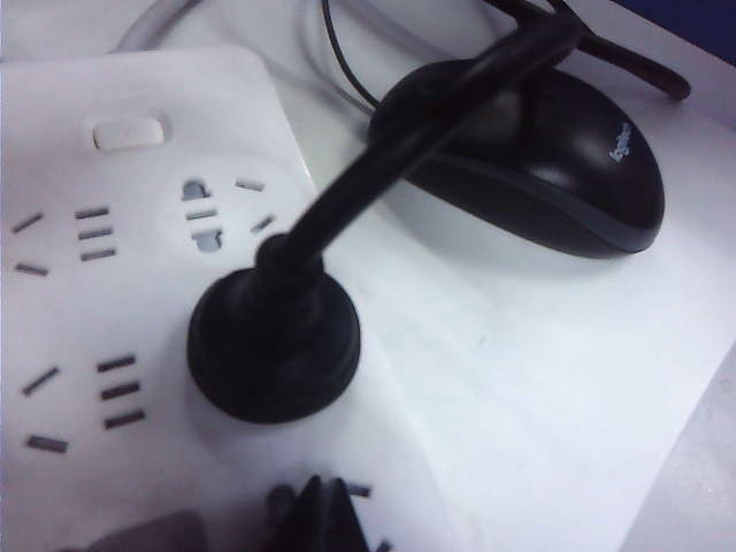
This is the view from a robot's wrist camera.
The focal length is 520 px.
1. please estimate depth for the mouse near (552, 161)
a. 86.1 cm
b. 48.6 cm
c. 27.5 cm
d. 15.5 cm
d.
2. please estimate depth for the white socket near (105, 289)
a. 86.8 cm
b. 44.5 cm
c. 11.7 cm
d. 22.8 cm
c.
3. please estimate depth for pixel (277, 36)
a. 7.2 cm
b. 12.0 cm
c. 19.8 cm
c.
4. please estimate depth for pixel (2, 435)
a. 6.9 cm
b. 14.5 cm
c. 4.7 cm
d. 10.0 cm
d.
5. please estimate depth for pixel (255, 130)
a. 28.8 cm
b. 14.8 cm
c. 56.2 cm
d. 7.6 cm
b.
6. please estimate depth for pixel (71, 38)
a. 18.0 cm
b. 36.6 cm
a.
